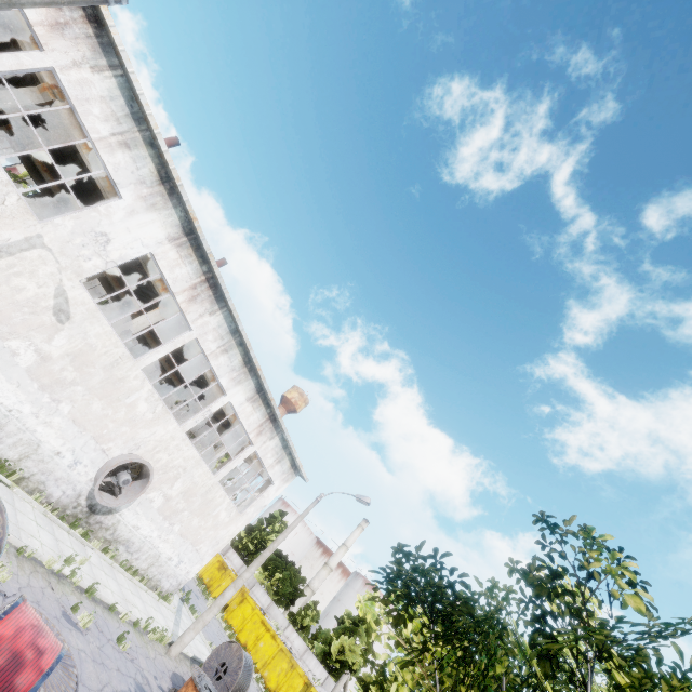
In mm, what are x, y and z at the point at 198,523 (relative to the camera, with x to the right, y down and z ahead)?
(-8138, 9807, 19078)

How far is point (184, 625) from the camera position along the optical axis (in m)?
19.0

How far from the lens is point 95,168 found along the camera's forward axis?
1379 cm

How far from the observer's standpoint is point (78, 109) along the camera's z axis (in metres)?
10.9

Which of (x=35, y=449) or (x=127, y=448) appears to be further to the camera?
(x=127, y=448)

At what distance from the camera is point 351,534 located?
70.1 meters

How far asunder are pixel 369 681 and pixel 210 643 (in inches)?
924

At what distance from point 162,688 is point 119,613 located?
9.66ft

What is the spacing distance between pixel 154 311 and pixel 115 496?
28.0ft

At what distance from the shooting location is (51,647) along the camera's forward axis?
422 centimetres

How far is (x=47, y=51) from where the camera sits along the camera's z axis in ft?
32.9

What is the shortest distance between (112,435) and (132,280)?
730 inches

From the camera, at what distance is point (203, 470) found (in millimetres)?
18297

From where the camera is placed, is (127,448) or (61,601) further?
(127,448)

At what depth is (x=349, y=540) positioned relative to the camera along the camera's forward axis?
227 ft

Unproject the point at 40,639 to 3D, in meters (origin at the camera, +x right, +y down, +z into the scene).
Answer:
(-3.67, 3.53, 4.16)

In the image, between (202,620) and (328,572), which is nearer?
(202,620)

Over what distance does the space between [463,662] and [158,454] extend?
49.5 ft

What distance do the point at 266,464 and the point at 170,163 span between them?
16.7m

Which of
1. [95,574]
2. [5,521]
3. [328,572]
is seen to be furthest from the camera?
[328,572]

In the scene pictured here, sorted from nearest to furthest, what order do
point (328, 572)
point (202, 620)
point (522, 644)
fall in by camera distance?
point (522, 644) → point (202, 620) → point (328, 572)

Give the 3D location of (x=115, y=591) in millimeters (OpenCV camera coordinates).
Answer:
(-9205, 9809, 13797)

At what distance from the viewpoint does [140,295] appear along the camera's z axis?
29703 millimetres
